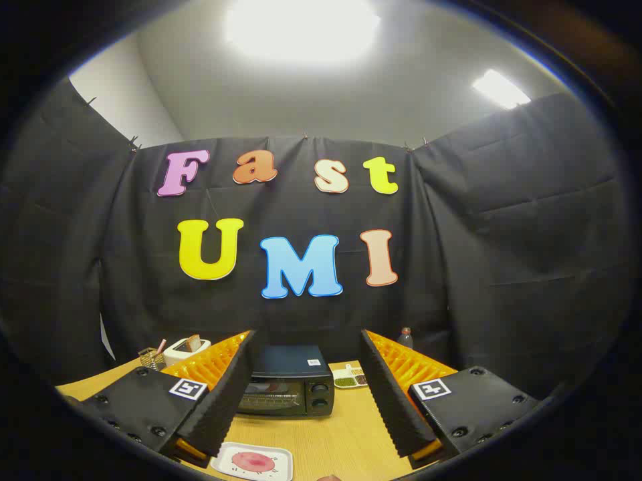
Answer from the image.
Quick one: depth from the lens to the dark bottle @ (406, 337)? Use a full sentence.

The estimated depth of the dark bottle @ (406, 337) from the camera is 630 mm.

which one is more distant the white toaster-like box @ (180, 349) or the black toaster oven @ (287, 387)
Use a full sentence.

Ranking the white toaster-like box @ (180, 349) and the black toaster oven @ (287, 387) by depth, the farther comes out as the white toaster-like box.

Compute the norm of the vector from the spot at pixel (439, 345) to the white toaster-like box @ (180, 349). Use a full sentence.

Taking depth into account, the spot at pixel (439, 345) and the white toaster-like box @ (180, 349) are 1118 mm apart.

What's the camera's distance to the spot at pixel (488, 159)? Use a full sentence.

From the viewpoint of this photo, the spot at pixel (488, 159) is 809 mm away.

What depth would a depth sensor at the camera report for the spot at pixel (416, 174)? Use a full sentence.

Seen from the camera, the spot at pixel (416, 174) lies at a depth of 1260 mm.

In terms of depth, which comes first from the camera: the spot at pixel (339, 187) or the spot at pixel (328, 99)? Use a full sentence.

Of the spot at pixel (328, 99) and the spot at pixel (339, 187), the one nearer the lens is the spot at pixel (339, 187).

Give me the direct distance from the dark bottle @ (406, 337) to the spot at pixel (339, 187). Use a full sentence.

The direct distance between the dark bottle @ (406, 337) and the spot at pixel (339, 187) works out to 896 mm.

